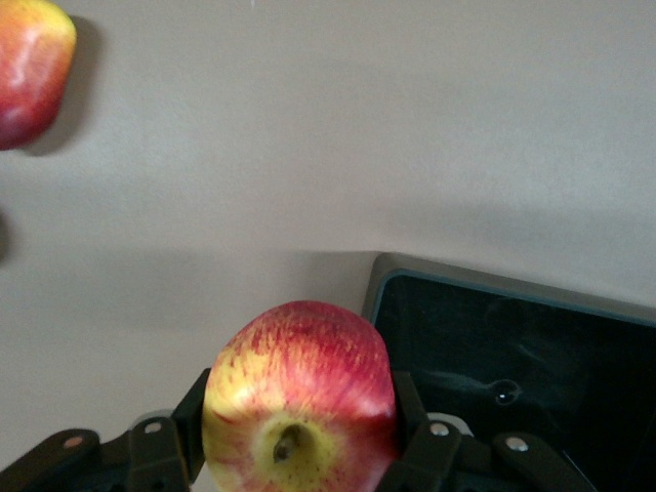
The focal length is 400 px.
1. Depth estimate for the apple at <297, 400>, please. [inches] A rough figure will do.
5 in
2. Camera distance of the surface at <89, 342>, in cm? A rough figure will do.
37 cm
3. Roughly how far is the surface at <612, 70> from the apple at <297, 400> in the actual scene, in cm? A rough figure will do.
40 cm
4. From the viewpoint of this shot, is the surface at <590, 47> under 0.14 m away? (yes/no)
no
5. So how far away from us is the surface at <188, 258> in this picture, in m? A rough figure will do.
0.36 m
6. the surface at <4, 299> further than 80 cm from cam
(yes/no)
no
